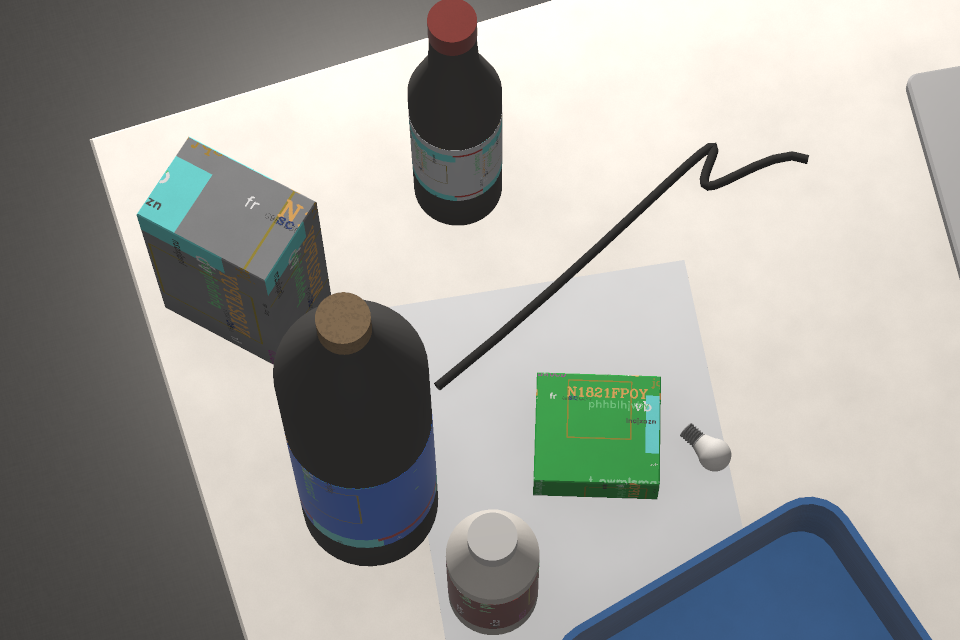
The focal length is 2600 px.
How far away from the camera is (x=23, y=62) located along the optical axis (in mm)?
2848

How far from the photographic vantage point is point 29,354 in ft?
8.914

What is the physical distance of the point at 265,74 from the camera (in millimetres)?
2840

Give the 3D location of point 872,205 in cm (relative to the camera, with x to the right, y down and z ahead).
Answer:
(26.5, -7.7, 176.0)

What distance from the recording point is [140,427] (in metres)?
2.685

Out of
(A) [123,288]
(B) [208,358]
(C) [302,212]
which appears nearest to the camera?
(C) [302,212]

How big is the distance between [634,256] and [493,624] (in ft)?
0.918

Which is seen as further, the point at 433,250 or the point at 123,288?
the point at 123,288

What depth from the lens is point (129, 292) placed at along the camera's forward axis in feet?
8.998

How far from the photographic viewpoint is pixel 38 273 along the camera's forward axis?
2752 millimetres

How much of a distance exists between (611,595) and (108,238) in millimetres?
1236

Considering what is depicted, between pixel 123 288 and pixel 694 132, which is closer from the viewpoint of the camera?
pixel 694 132

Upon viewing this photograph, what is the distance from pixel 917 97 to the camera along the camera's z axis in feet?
5.832

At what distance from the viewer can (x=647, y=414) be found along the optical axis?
167.2cm

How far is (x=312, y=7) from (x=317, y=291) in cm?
121.7

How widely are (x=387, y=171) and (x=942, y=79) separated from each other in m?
0.385

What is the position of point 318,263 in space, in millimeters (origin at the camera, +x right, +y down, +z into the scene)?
(-104, -36, 1671)
